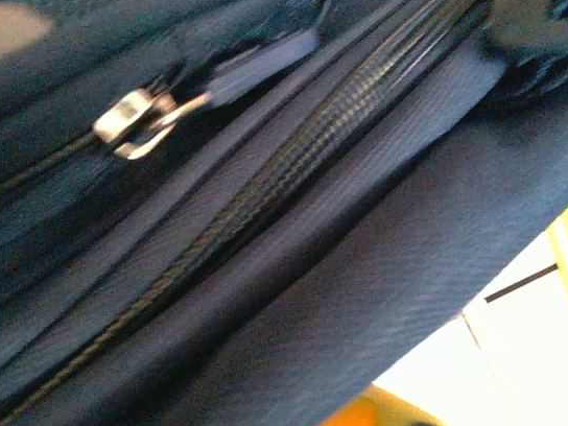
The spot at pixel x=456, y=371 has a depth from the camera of 204 millimetres.
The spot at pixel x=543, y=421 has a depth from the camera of 210 millimetres.
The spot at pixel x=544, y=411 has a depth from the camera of 212 millimetres.
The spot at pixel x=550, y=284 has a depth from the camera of 252 millimetres.
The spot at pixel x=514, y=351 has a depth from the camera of 222 millimetres.
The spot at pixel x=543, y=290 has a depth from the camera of 248 millimetres.
